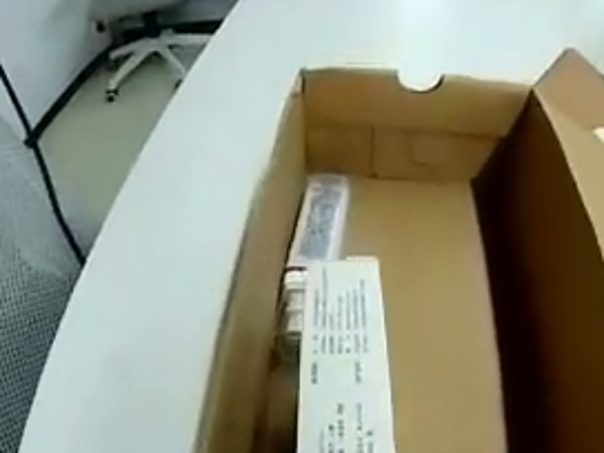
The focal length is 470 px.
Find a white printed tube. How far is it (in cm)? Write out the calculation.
Position in the image: (343, 411)
Edges: (296, 431), (391, 431)
Size in the image = 391 - 296 = 95 px
True size ≈ 2.7 cm
Distance = focal length · true size / size in the image = 470 · 2.7 / 95 = 13.4 cm
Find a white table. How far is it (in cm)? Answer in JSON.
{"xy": [147, 300], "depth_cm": 27.2}
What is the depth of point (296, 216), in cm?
28.2
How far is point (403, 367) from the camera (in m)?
0.248
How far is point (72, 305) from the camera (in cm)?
26.8
